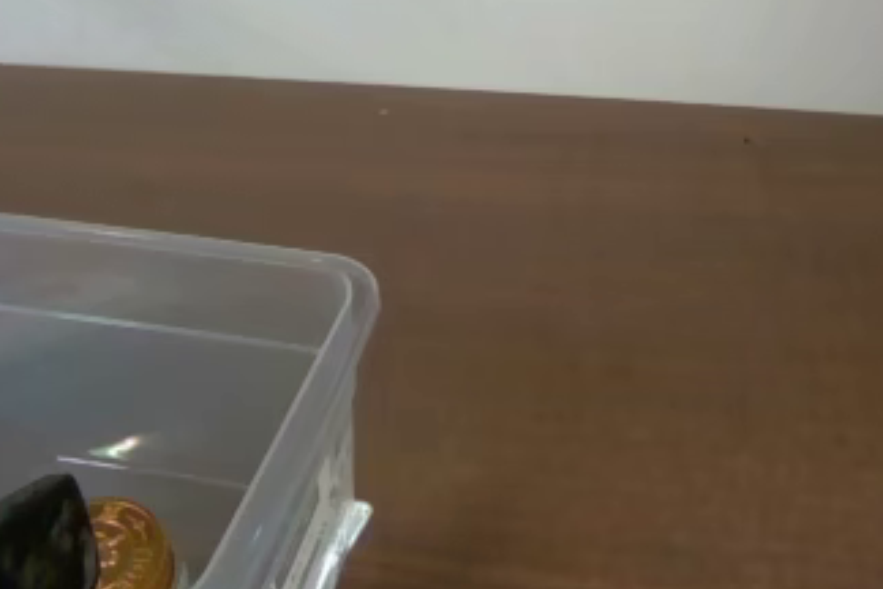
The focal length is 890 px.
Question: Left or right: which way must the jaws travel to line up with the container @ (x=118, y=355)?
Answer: Left.

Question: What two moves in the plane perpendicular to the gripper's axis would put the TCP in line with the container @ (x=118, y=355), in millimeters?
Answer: Left: 130 mm, down: 94 mm.

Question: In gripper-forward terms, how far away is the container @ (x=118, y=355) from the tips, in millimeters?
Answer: Roughly 166 mm.

